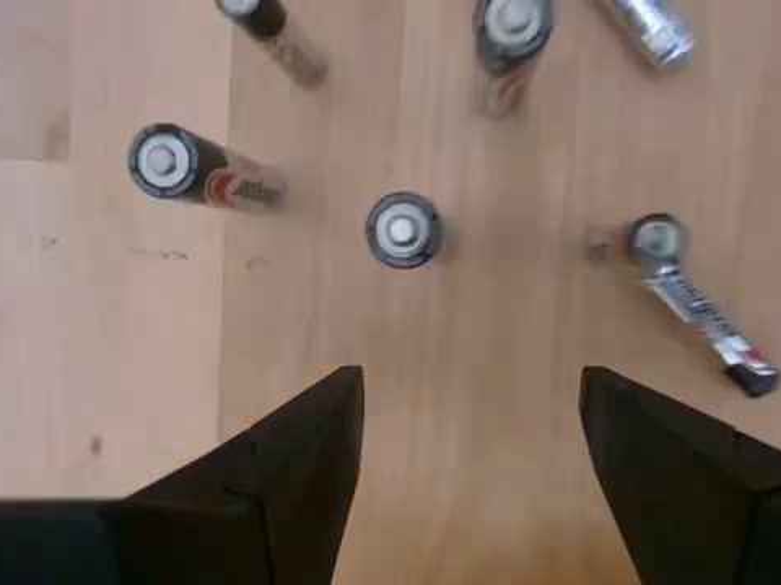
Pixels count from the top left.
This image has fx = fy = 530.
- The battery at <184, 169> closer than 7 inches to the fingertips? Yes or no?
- Yes
